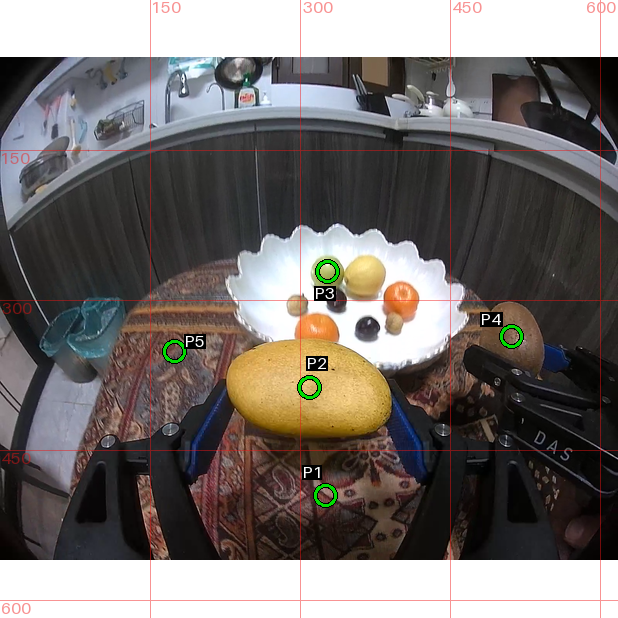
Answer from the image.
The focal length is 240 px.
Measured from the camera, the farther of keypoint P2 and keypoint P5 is keypoint P5.
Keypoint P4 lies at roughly 11 cm from the camera.
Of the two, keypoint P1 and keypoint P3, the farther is keypoint P3.
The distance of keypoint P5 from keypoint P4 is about 32 cm.
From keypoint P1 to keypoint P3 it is 26 cm.
